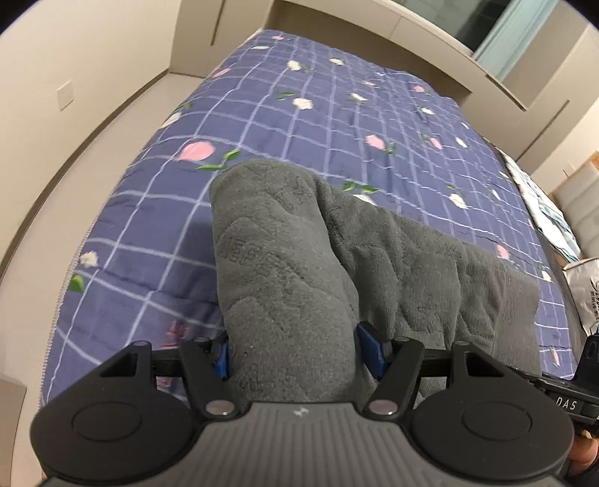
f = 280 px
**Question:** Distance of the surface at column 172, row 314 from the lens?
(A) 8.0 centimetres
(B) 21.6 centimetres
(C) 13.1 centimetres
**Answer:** B

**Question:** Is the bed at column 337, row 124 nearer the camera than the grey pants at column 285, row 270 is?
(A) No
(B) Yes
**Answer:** A

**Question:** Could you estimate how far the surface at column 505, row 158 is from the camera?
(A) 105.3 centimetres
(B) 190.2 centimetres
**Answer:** A

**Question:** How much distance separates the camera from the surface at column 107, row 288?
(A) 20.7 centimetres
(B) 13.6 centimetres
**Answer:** A

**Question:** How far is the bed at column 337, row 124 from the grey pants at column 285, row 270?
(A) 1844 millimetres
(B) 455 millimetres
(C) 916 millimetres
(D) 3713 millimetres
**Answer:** B

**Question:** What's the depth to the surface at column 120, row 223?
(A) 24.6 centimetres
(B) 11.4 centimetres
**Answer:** A

